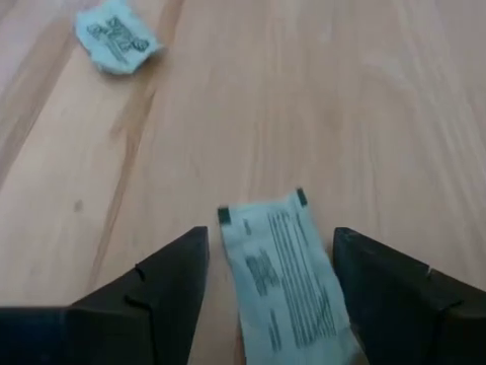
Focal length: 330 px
the flat packet at column 286, row 274 separation from fingertips	0.012m
